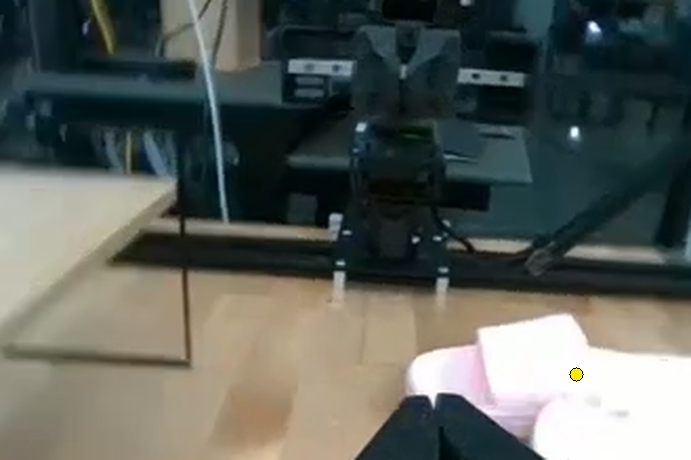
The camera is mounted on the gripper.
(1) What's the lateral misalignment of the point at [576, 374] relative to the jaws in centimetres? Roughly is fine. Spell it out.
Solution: Right thirteen centimetres.
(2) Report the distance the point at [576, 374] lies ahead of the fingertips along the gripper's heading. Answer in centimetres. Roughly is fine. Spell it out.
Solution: Thirty-three centimetres.
